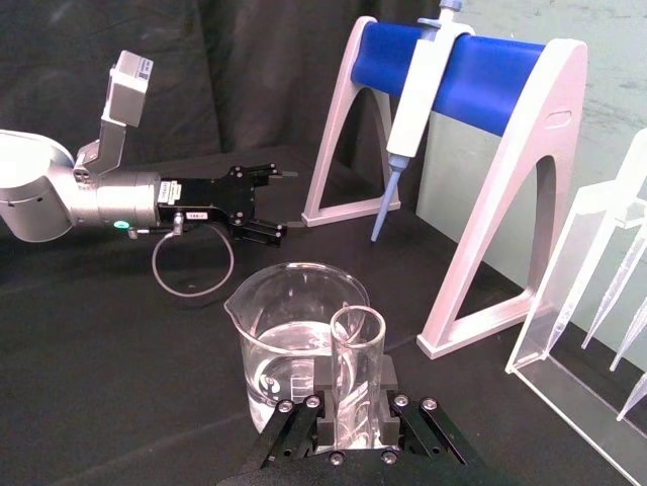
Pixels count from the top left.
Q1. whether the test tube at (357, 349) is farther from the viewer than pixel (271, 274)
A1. No

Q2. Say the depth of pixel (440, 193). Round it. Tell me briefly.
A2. Roughly 40 inches.

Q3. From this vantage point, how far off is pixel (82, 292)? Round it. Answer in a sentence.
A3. I'd estimate 18 inches.

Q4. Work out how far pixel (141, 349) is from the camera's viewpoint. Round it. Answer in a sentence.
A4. It's about 15 inches away.

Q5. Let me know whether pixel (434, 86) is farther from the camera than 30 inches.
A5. No

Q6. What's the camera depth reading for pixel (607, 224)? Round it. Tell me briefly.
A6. Somewhere near 11 inches.

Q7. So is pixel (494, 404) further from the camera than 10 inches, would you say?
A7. Yes

